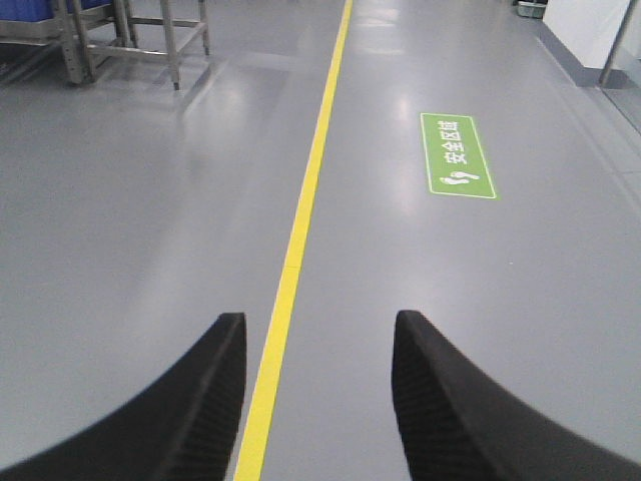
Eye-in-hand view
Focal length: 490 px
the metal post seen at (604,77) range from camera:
3000 mm
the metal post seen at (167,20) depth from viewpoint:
2498 mm
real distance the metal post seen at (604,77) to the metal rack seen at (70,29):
3022 mm
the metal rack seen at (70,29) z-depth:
2557 mm
